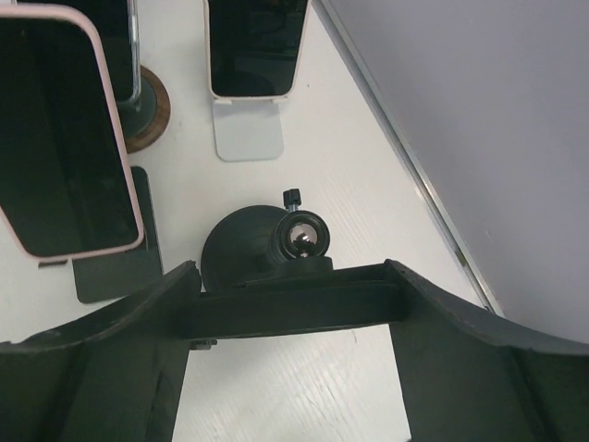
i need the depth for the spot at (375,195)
~38.1 centimeters.
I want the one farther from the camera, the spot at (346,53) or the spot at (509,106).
The spot at (346,53).
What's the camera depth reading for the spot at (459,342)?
~7.8 centimeters.
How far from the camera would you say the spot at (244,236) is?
~32.8 centimeters.
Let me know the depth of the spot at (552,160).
~30.0 centimeters.
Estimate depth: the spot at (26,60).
~17.1 centimeters.
